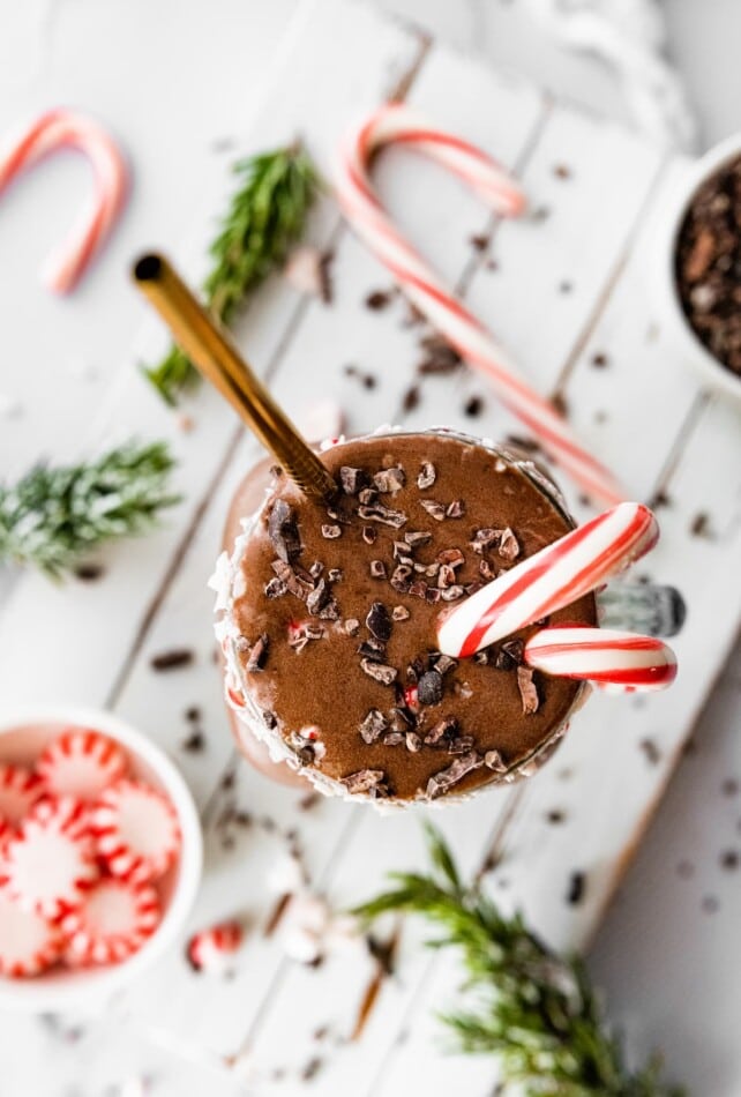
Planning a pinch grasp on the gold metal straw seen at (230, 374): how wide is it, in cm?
0.7 cm
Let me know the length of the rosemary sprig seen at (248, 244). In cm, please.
7.7 cm
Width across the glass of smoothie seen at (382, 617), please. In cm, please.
8.0 cm
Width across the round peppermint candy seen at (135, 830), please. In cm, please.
2.7 cm
